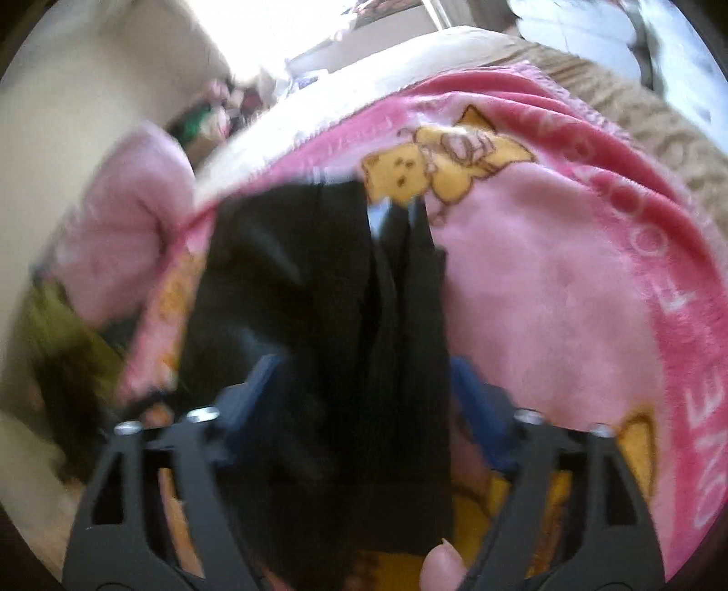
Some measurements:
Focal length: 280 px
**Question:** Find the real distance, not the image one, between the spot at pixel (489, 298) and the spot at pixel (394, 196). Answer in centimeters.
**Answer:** About 16.9 cm

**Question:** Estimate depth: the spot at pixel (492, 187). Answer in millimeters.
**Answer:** About 227 mm

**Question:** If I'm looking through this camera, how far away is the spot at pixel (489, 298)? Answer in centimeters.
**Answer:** About 18.0 cm

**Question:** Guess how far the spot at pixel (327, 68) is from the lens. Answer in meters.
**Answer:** About 1.962 m

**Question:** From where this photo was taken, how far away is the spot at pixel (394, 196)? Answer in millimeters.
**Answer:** About 297 mm

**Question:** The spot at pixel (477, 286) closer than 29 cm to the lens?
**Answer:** Yes

